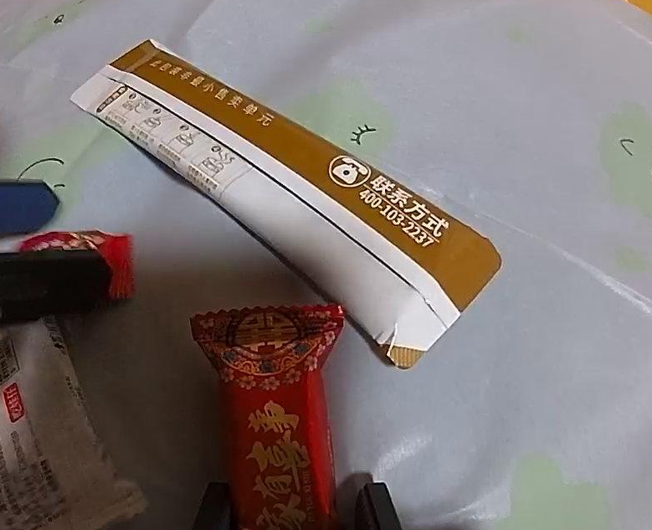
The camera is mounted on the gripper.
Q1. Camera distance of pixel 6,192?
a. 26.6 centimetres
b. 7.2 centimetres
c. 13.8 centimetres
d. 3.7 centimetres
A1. c

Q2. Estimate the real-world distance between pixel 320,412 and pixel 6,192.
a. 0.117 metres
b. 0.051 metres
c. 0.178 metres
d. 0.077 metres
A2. a

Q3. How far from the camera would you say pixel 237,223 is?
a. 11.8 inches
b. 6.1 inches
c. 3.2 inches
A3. b

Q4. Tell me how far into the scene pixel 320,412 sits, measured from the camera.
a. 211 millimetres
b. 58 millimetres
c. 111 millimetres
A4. c

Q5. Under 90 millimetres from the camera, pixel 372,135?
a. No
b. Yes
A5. a

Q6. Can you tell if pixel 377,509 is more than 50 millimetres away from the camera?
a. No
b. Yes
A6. b

